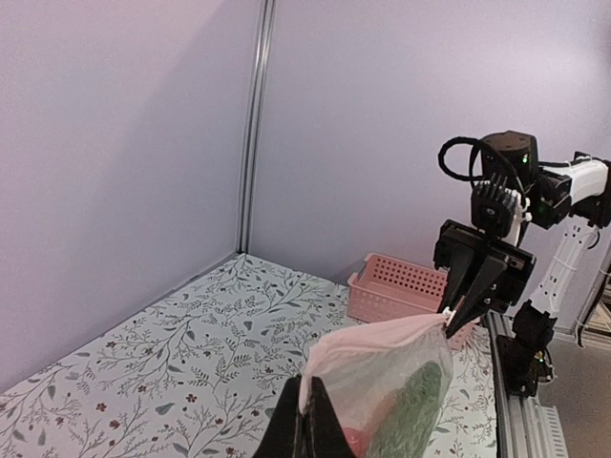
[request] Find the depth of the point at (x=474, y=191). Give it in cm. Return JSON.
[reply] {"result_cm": 22.6}
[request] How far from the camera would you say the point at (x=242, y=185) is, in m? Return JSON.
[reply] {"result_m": 0.917}
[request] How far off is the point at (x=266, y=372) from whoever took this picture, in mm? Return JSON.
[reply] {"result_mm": 509}
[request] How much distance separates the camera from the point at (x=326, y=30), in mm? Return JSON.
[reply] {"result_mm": 737}
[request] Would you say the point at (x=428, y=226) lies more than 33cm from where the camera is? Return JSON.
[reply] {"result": true}
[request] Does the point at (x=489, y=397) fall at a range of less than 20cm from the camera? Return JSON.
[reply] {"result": false}
